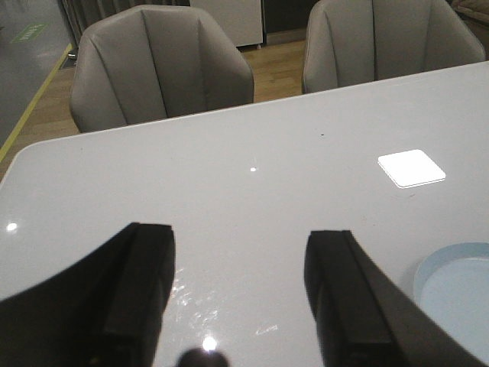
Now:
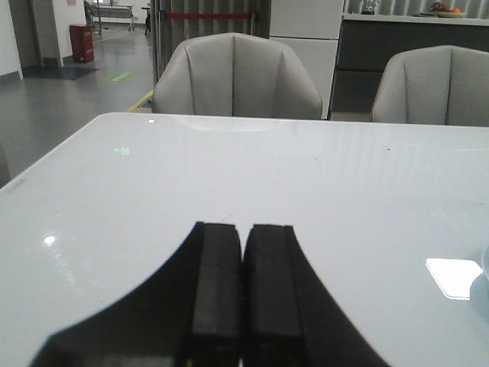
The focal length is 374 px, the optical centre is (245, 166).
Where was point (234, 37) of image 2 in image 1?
[143, 11]
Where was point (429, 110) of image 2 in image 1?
[357, 58]
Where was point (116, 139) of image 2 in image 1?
[42, 188]
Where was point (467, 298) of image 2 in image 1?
hidden
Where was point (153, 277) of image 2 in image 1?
on the gripper
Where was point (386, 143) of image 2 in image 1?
[319, 125]
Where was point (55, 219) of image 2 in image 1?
hidden
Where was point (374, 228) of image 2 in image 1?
hidden
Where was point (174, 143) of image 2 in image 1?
[106, 179]
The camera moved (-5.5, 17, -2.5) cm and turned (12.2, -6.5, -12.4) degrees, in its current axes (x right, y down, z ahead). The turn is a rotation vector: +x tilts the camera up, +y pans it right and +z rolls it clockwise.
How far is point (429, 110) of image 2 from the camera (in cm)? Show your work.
Same point in image 1: (357, 58)
Lens distortion: small
Corrected for the turn = (357, 58) rotated by (-12.2, 6.5, 12.4) degrees = (413, 168)
Disparity in y = 168 - 110 = 58 px
Pixels from centre = 168 - 166 = 2 px
Depth = (focal length · move down - pixels from centre · move ahead) / disparity = (374 · 17 - 2 · (-2.5)) / 58 = (6358 - (-5)) / 58 = 6363 / 58 = 109.7 cm
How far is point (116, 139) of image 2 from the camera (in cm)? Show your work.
Same point in image 1: (42, 188)
Lens distortion: small
Corrected for the turn = (42, 188) rotated by (-12.2, 6.5, 12.4) degrees = (82, 227)
Disparity in y = 227 - 139 = 88 px
Pixels from centre = 227 - 166 = 61 px
Depth = (focal length · move down - pixels from centre · move ahead) / disparity = (374 · 17 - 61 · (-2.5)) / 88 = (6358 - (-152.5)) / 88 = 6510.5 / 88 = 74.0 cm
